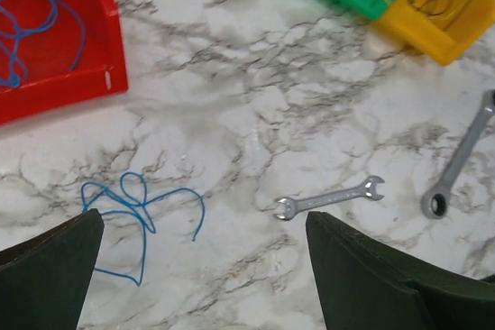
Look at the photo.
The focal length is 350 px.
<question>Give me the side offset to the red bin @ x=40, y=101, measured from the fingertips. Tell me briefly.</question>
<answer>That's 125 millimeters left.</answer>
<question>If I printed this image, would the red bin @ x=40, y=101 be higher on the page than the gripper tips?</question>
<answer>Yes.</answer>
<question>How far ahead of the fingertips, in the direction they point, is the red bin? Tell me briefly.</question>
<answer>Close to 124 millimeters.</answer>
